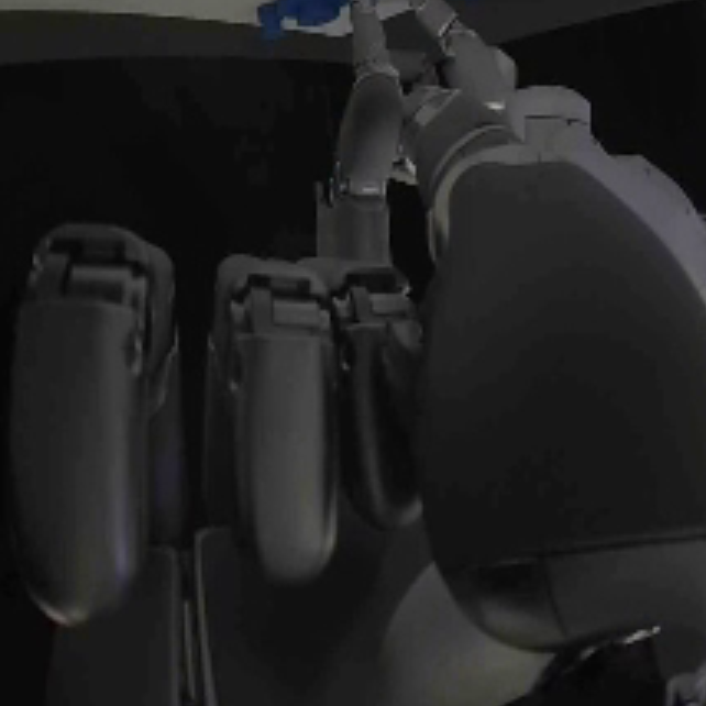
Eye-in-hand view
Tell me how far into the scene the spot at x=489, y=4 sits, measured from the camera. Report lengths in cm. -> 42.3 cm
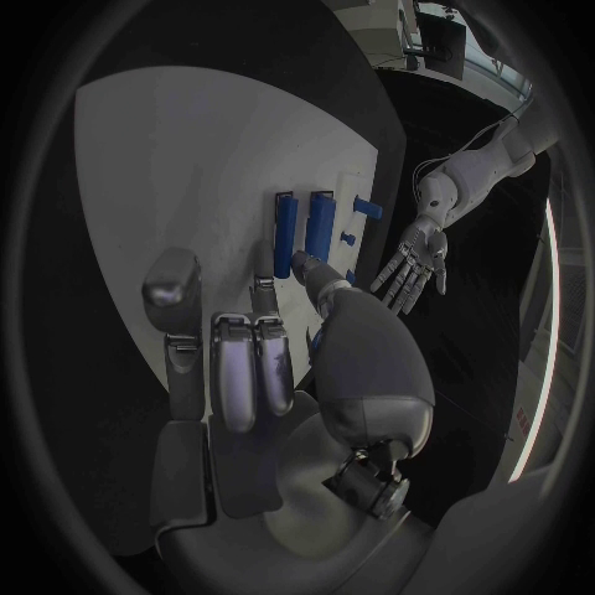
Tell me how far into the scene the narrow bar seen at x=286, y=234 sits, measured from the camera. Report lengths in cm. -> 15.0 cm
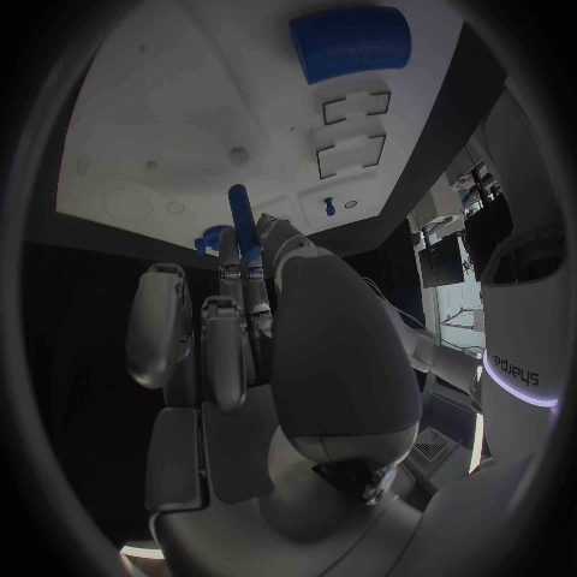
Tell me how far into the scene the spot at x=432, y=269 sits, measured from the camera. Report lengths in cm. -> 131.7 cm
